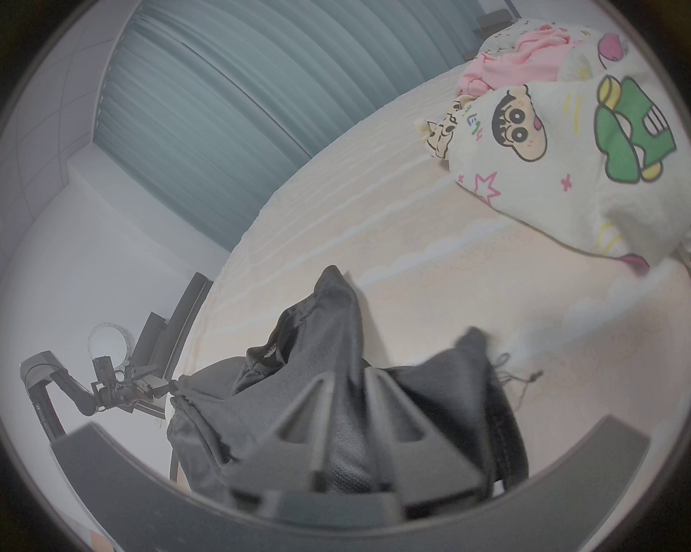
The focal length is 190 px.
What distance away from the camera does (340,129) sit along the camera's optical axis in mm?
1125

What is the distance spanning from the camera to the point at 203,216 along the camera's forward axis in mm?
1805

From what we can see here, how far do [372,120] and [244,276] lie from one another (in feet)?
2.44

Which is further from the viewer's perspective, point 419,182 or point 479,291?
point 419,182

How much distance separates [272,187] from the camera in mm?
1544

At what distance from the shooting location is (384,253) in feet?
0.51

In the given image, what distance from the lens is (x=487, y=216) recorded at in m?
0.11

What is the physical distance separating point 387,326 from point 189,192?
241.8 cm

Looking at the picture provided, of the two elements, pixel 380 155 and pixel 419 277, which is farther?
pixel 380 155

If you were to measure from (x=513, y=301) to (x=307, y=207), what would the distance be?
15.05 inches

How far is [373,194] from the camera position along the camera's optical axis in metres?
0.23

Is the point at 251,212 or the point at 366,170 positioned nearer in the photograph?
the point at 366,170

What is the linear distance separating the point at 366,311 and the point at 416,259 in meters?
0.05

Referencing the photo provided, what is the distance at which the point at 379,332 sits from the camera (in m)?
0.12

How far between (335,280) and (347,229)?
9.4 centimetres

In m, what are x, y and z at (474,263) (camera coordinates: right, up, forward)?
(0.079, 0.008, 0.100)

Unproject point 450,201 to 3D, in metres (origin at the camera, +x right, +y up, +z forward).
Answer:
(0.089, 0.063, 0.137)

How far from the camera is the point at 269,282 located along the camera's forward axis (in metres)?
0.29

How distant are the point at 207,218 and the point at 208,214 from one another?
60 mm

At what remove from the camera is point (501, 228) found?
0.318 ft

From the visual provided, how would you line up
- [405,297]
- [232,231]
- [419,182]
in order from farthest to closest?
[232,231] → [419,182] → [405,297]

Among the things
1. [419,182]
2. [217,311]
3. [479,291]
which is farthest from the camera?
[217,311]

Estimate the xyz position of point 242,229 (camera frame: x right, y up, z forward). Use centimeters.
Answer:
(-119.1, 54.7, 197.9)
